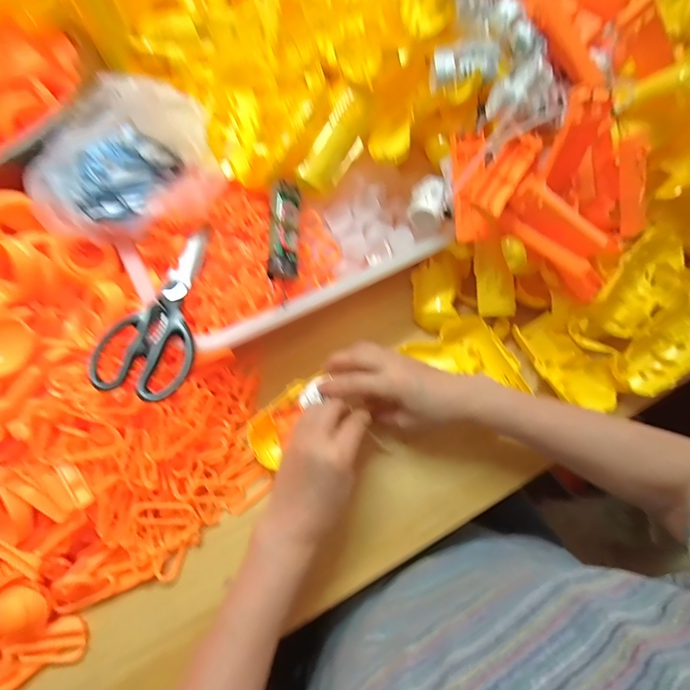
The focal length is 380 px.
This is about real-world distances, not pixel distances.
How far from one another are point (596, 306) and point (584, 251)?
0.068 meters

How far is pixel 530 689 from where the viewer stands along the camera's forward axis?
0.211 meters

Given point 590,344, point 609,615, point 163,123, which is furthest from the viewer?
point 590,344

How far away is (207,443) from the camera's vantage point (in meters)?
0.389

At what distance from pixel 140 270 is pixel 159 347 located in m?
0.107

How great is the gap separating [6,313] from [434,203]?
437 mm

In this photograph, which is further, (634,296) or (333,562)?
(634,296)

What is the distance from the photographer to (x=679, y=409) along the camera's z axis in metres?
0.863

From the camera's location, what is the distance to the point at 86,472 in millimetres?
352

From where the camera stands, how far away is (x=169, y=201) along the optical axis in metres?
0.390

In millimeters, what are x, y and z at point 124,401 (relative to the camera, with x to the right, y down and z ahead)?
(-208, 53, 359)

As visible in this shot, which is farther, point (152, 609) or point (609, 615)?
point (152, 609)

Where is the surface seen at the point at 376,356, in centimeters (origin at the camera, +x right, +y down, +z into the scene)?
(3.3, 1.2, 39.6)

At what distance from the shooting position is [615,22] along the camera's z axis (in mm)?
418

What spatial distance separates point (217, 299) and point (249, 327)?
0.152 feet

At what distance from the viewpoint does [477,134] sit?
407mm

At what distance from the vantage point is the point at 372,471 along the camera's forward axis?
40.8 centimetres

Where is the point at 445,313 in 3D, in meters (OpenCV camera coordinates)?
(0.122, -0.038, 0.461)

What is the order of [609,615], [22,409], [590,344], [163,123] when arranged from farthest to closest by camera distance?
1. [590,344]
2. [163,123]
3. [22,409]
4. [609,615]

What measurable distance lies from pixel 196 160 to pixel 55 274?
183 mm

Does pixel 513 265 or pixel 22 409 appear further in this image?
pixel 513 265

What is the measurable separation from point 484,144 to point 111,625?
0.604 m

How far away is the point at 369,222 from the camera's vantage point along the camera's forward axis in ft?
1.452
